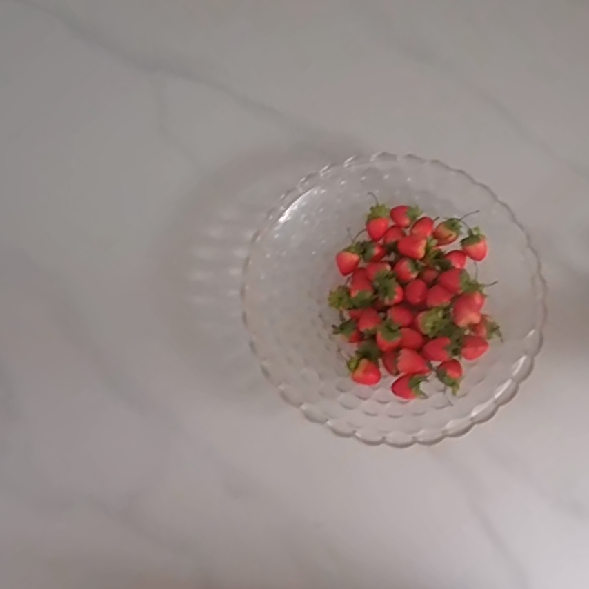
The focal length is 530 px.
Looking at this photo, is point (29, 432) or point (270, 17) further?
point (270, 17)

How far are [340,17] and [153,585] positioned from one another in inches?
33.25

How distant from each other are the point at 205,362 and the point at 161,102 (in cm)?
39.3

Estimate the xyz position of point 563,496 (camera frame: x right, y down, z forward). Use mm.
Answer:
(323, 242, 642)

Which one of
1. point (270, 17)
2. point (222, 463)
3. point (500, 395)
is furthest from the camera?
point (270, 17)

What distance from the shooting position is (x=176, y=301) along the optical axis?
71.2 centimetres

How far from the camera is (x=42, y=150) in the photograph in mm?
771

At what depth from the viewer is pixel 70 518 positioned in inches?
25.46

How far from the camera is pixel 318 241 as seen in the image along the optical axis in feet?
2.245

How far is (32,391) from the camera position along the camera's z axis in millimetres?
706

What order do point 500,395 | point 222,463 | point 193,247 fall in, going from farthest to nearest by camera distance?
point 193,247 > point 222,463 > point 500,395

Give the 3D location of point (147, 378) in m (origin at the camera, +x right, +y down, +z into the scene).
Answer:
(-0.192, 0.110, 0.700)

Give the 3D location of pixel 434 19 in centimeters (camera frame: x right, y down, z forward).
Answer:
(21.9, -43.0, 83.7)

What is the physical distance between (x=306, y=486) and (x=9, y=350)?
1.423 ft

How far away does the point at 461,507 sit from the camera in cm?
63.3

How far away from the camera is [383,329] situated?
619 mm

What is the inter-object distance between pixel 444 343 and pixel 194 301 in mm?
324

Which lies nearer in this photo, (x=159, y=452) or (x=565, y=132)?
(x=159, y=452)

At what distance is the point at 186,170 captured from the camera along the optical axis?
2.518 ft

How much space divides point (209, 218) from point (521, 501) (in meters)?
0.537

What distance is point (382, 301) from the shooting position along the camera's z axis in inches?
25.77

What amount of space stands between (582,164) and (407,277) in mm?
316

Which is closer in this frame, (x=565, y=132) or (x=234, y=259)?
(x=234, y=259)
